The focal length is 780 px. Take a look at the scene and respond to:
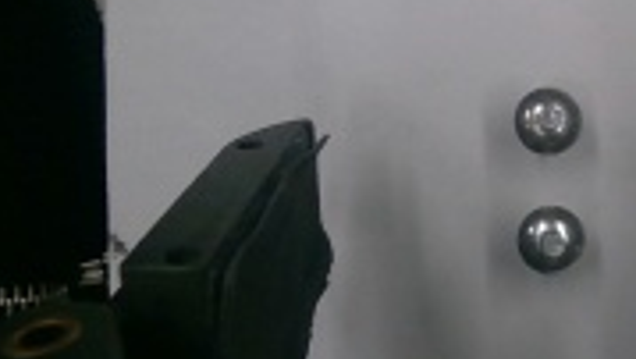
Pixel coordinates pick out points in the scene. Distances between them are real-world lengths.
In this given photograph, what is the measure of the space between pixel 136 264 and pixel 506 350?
65 mm

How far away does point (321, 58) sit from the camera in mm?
121

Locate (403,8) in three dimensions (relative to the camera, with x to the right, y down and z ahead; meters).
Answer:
(0.013, -0.026, 0.118)

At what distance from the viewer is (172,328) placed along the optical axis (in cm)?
6.9

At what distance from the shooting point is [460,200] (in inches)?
4.58

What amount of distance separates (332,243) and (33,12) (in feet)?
0.355

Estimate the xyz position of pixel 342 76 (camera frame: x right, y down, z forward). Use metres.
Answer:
(0.004, -0.016, 0.121)

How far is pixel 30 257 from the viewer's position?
0.561ft

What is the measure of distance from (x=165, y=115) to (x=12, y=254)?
0.060 m

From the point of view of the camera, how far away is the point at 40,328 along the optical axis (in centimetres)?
7.4

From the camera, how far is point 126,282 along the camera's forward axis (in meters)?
0.070

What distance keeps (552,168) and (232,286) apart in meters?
0.060

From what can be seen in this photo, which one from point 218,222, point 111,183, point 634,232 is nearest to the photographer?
point 218,222

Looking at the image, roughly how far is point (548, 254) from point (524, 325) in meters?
0.016

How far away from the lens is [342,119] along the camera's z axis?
12.1 centimetres

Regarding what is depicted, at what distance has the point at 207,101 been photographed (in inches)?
4.97

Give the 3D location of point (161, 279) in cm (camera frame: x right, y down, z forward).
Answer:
(-1.2, 0.8, 6.9)

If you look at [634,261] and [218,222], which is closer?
[218,222]

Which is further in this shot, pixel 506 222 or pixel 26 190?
pixel 26 190

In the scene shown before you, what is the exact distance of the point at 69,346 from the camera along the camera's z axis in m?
0.070

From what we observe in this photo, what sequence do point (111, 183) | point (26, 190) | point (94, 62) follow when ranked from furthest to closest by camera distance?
point (94, 62) → point (26, 190) → point (111, 183)

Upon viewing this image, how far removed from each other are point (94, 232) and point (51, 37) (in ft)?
0.156

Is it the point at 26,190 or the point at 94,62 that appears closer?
the point at 26,190
